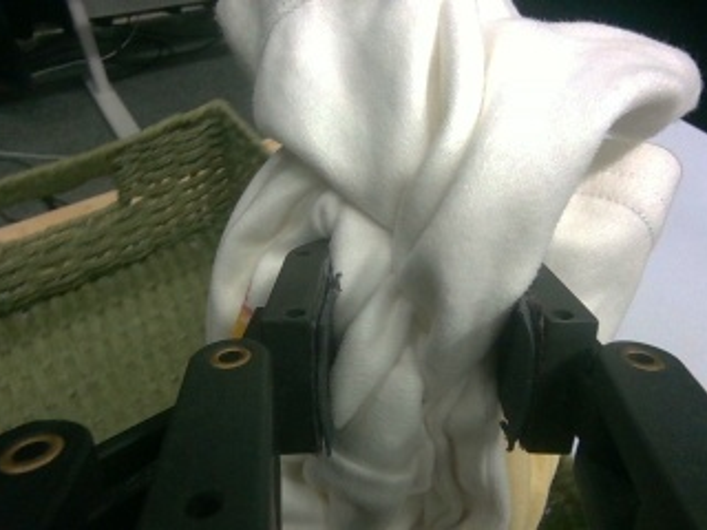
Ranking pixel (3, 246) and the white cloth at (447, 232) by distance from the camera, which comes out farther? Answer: Pixel (3, 246).
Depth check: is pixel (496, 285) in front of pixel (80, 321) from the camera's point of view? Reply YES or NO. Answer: YES
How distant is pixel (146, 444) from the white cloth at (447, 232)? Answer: About 0.057 meters.
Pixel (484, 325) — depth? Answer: Depth: 0.086 meters.
